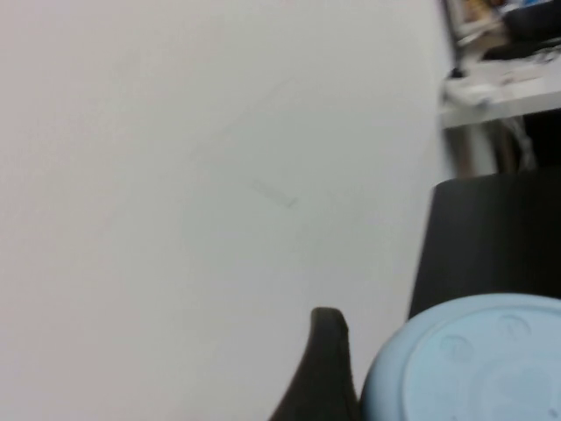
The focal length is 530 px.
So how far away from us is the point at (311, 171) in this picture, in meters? It's roughly 0.353 meters from the lens.
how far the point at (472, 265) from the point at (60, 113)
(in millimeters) About 485 millimeters, straight-line.
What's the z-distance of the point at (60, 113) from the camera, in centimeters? I'd estimate 18.2 centimeters.
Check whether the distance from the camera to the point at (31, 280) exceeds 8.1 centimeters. yes
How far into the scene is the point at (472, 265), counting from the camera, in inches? Maybe 22.5 inches.
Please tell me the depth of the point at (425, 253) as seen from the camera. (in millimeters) It's about 614 millimeters away.
